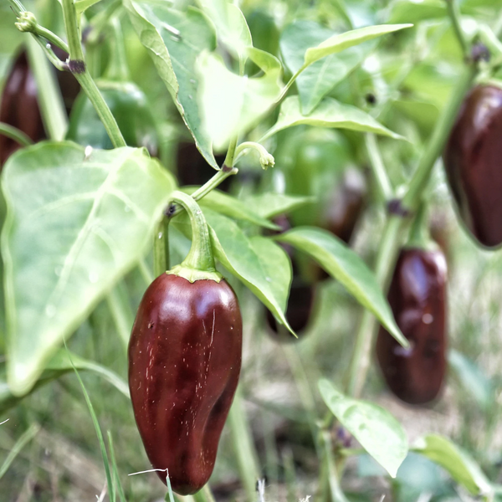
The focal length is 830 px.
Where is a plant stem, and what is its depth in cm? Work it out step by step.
Location: (400, 226)
Edge pixels: (347, 391), (470, 63)
Apparent size = √((470 − 347)² + (391 − 63)²) = 350 px
Real size ≈ 18.9 cm
Depth = focal length × real size ÷ apparent size = 830 × 18.9 ÷ 350 = 44.8 cm
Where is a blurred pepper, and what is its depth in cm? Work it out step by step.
Location: (417, 327)
Edge pixels: (412, 402), (422, 248)
Apparent size = √((422 − 412)² + (402 − 248)²) = 154 px
Real size ≈ 9.0 cm
Depth = focal length × real size ÷ apparent size = 830 × 9.0 ÷ 154 = 48.5 cm
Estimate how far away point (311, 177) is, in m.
0.504
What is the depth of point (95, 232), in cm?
26.7
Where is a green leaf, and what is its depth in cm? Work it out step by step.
Location: (328, 118)
Edge pixels: (279, 115), (402, 138)
Apparent size = √((402 − 279)² + (138 − 115)²) = 125 px
Real size ≈ 5.1 cm
Depth = focal length × real size ÷ apparent size = 830 × 5.1 ÷ 125 = 33.9 cm
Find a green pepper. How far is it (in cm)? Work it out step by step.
Location: (123, 114)
Edge pixels: (69, 117), (154, 120)
Apparent size = √((154 − 69)² + (120 − 117)²) = 85 px
Real size ≈ 4.1 cm
Depth = focal length × real size ÷ apparent size = 830 × 4.1 ÷ 85 = 40.0 cm
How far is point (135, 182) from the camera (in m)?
0.282
